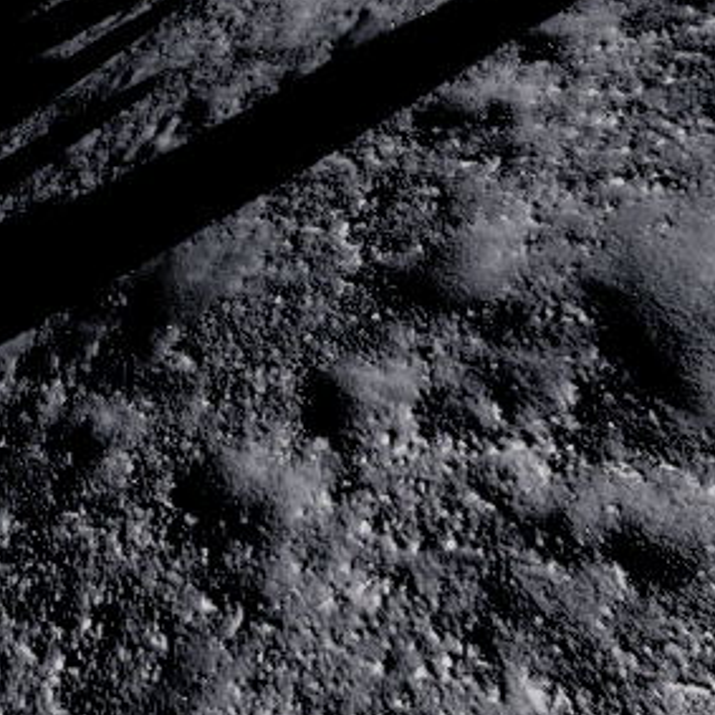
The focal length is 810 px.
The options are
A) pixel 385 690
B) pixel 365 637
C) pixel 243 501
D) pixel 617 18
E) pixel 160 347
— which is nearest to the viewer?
pixel 385 690

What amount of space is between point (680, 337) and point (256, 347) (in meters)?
2.92

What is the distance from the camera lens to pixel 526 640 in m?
3.77

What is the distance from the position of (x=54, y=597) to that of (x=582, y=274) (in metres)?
4.04

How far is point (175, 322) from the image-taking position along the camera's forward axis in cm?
686

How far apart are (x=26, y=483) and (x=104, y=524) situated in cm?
105

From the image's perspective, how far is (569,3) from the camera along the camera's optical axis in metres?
8.13

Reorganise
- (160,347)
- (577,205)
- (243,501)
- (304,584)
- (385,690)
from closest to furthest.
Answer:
(385,690), (304,584), (243,501), (577,205), (160,347)

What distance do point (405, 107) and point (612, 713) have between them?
5970 millimetres

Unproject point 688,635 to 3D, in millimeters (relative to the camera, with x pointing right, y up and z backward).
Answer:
(1437, -1238, -3537)

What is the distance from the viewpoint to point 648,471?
422cm

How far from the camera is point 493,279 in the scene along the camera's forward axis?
577cm

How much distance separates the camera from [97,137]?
1071cm

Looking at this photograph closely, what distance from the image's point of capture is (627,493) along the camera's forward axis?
13.7 feet

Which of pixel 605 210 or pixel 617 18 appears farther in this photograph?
pixel 617 18

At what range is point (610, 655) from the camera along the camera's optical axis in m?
3.58

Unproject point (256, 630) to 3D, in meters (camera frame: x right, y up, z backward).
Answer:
(-0.58, -1.56, -4.35)

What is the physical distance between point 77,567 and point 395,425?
7.73 feet

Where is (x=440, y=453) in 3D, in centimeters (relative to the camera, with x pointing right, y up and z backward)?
(47, -60, -481)

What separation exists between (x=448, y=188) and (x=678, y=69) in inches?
70.6

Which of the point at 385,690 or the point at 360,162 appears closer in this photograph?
the point at 385,690

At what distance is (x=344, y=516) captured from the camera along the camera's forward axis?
473 centimetres

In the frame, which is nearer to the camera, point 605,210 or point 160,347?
point 605,210
